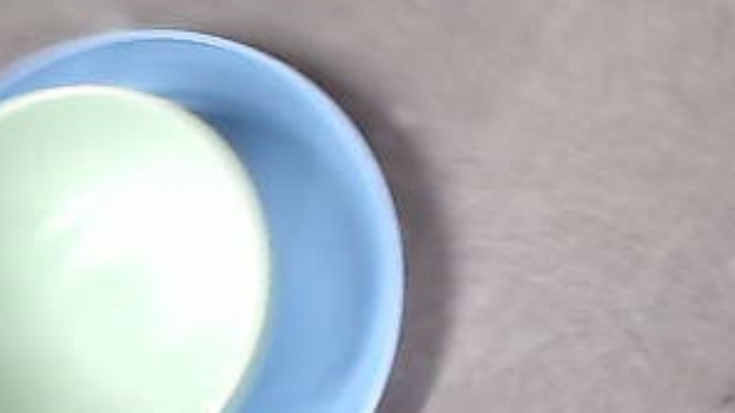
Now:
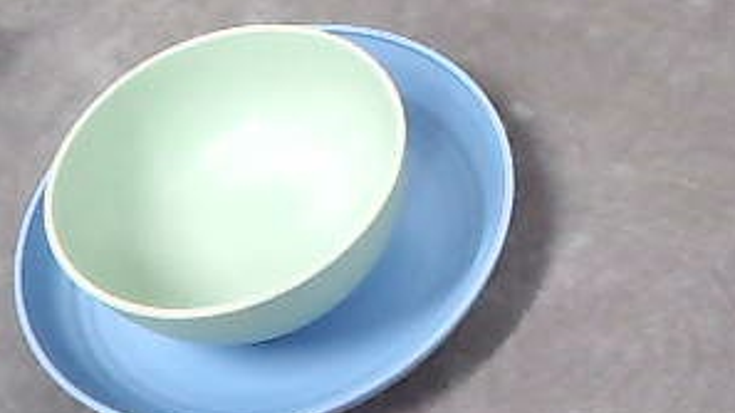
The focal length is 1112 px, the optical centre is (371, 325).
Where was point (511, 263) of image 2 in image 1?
[408, 332]
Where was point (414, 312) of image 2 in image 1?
[308, 408]
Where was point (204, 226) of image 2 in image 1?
[60, 312]
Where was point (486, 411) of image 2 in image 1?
out of view
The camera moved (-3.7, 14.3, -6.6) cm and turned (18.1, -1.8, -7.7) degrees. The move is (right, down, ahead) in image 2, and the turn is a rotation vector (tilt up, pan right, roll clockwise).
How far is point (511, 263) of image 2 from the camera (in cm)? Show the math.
Same point in image 1: (408, 332)
Lens distortion: small
Corrected for the turn = (408, 332) rotated by (-18.1, 1.8, 7.7) degrees = (420, 703)
Parallax in y = 703 - 263 = 440 px
Pixels from centre = 703 - 325 = 378 px
Depth = (focal length * move down - pixels from centre * move ahead) / parallax = (1112 * 14.3 - 378 * (-6.6)) / 440 = (15901.6 - (-2494.8)) / 440 = 18396.4 / 440 = 41.8 cm
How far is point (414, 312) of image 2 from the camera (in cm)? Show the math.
Same point in image 1: (308, 408)
Lens distortion: small
Corrected for the turn = (308, 408) rotated by (-18.1, 1.8, 7.7) degrees = (303, 773)
Parallax in y = 773 - 312 = 461 px
Pixels from centre = 773 - 325 = 448 px
Depth = (focal length * move down - pixels from centre * move ahead) / parallax = (1112 * 14.3 - 448 * (-6.6)) / 461 = (15901.6 - (-2956.8)) / 461 = 18858.4 / 461 = 40.9 cm
